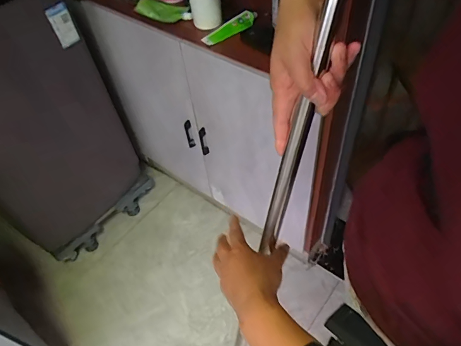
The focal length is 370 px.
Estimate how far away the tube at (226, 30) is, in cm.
98.8
